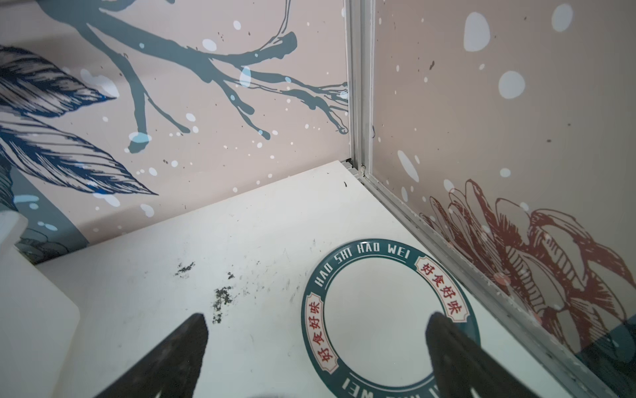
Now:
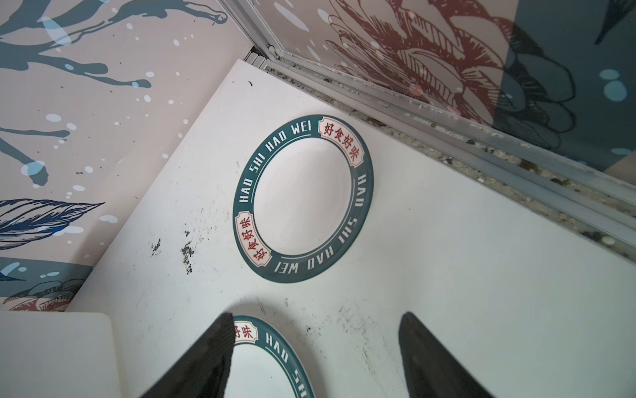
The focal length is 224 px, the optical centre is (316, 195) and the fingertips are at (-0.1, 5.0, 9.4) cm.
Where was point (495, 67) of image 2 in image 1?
[614, 315]
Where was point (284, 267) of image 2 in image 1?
[354, 389]
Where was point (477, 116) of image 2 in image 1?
[562, 337]
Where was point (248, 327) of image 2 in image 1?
out of view
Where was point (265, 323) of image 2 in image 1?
out of view
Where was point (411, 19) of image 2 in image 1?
[544, 238]
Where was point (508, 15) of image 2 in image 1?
out of view
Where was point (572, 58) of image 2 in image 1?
out of view
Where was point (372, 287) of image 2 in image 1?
out of view
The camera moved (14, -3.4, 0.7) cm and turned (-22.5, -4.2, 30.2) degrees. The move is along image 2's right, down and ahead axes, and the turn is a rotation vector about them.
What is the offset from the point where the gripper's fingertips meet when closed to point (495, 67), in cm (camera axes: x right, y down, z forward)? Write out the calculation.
In image 1: (614, 315)
Lens distortion: small
Corrected for the turn = (614, 315) rotated by (22.5, 4.2, -30.2) degrees = (667, 45)
Disparity in x = 667 - 495 = 172 px
Pixels from centre = 667 - 316 = 351 px
Depth = (focal length × move right - pixels from centre × move ahead) / disparity = (224 × 14 - 351 × 0.7) / 172 = (3136 - 245.7) / 172 = 2890.3 / 172 = 16.8 cm
Right of the camera ≈ 13.4 cm
Down from the camera ≈ -9.1 cm
Offset = (right, down, depth) - fingertips = (13.4, -9.1, 16.8) - (-0.1, 5.0, 9.4) = (13.5, -14.1, 7.4) cm
Would the fingertips close on that exact spot? no
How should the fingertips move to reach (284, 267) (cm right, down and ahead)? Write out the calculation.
In image 1: (354, 389)
Lens distortion: small
Corrected for the turn = (354, 389) rotated by (22.5, 4.2, -30.2) degrees = (419, 237)
Disparity in x = 419 - 284 = 135 px
Pixels from centre = 419 - 316 = 103 px
Depth = (focal length × move right - pixels from centre × move ahead) / disparity = (224 × 14 - 103 × 0.7) / 135 = (3136 - 72.1) / 135 = 3063.9 / 135 = 22.7 cm
Right of the camera ≈ -3.3 cm
Down from the camera ≈ 6.9 cm
Offset = (right, down, depth) - fingertips = (-3.3, 6.9, 22.7) - (-0.1, 5.0, 9.4) = (-3.2, 1.9, 13.3) cm
Would the fingertips close on that exact spot? no
